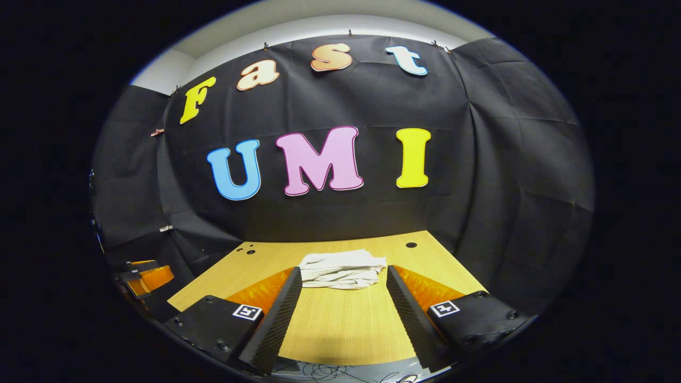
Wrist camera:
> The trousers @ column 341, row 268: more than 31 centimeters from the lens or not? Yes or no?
yes
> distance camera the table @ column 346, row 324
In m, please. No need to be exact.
0.33 meters
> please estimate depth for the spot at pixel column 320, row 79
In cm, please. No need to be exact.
62 centimeters
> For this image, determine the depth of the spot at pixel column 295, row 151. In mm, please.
689 millimeters
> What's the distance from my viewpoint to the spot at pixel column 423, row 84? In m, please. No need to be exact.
0.64 meters
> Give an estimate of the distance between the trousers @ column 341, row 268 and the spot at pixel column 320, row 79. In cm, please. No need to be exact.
95 centimeters
